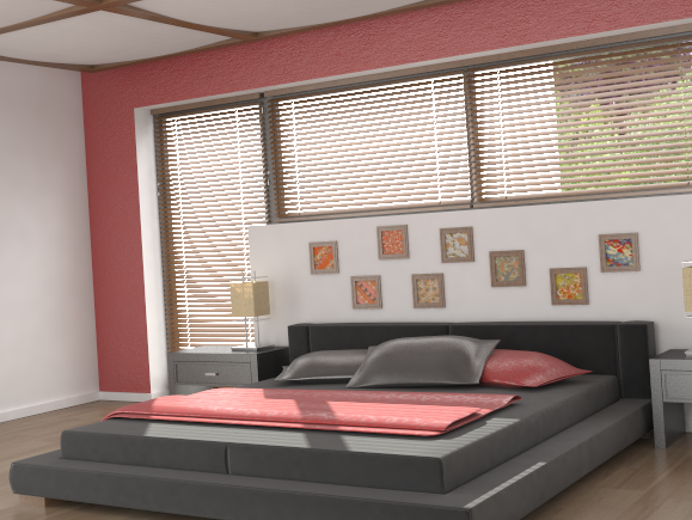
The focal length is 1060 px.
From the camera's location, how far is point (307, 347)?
6474 mm

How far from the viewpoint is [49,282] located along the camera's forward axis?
7.34 metres

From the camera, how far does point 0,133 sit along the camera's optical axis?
7.00 metres

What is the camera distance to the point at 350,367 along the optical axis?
571cm

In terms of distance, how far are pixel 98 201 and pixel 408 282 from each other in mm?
2618

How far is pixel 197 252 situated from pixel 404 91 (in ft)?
6.29

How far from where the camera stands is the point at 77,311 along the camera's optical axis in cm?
757

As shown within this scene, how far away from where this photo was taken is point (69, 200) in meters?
7.54

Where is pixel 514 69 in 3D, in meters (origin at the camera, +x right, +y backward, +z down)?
(0.97, -6.22, -1.10)

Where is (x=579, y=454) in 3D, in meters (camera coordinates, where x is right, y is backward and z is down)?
(0.94, -4.43, 0.79)

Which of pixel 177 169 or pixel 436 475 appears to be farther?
pixel 177 169

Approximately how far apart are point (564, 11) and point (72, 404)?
14.0ft

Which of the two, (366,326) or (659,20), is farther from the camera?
(366,326)

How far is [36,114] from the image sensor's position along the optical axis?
729 cm

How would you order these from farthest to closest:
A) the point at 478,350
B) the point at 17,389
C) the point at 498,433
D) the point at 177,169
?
1. the point at 177,169
2. the point at 17,389
3. the point at 478,350
4. the point at 498,433

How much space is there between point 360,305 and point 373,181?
81 cm

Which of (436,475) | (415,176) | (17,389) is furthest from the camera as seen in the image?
(17,389)

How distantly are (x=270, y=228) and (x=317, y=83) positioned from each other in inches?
39.2

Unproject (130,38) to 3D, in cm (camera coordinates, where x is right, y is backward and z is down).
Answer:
(-126, -612, -130)

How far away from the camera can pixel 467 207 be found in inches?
252

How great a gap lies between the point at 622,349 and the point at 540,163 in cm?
123

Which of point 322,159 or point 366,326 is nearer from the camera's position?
point 366,326

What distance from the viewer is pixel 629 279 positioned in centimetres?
568
